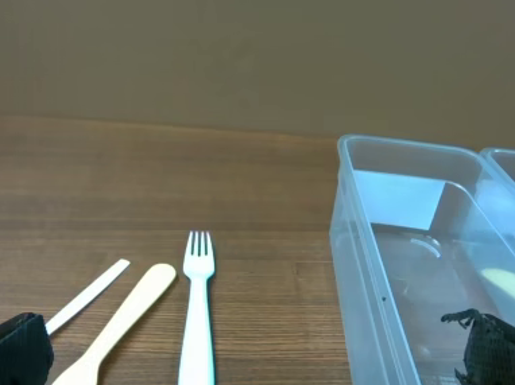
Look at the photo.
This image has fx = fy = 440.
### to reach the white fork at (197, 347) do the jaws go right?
nope

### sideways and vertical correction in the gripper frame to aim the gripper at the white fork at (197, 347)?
4.2 centimeters to the left and 15.7 centimeters down

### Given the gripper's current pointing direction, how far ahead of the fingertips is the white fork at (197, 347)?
14.2 centimeters

